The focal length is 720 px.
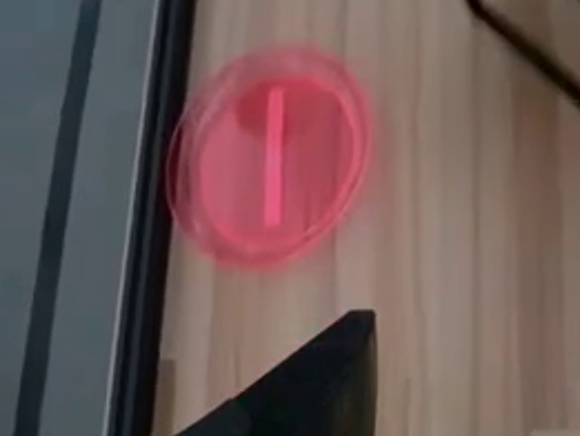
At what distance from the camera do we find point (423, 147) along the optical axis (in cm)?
45.2

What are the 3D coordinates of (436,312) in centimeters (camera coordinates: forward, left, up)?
(41.6, -8.7, -5.6)

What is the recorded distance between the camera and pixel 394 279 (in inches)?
17.18

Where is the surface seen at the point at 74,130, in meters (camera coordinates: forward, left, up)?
(1.970, 0.532, 0.223)

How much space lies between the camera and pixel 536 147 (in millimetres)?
412

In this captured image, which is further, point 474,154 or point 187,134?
point 187,134

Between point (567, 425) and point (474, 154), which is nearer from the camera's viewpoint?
point (567, 425)

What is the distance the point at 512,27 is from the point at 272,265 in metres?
0.219

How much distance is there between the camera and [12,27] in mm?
2249

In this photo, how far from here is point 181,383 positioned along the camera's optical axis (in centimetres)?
49.5

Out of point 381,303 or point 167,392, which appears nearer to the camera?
point 381,303

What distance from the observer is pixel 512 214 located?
1.340 ft

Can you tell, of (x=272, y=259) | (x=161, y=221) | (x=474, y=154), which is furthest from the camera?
(x=161, y=221)

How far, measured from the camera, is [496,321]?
0.396 m

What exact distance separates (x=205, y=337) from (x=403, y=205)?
0.523 feet

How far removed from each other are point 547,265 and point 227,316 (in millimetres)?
214

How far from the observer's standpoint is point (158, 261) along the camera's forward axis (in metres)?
0.527

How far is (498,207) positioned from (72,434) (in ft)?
4.768

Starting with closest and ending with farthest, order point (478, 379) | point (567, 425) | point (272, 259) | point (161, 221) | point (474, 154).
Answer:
point (567, 425), point (478, 379), point (474, 154), point (272, 259), point (161, 221)

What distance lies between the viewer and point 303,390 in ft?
0.256

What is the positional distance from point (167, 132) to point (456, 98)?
0.711ft

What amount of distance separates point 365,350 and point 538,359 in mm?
319

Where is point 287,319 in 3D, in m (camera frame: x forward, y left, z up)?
(0.467, -0.001, -0.064)
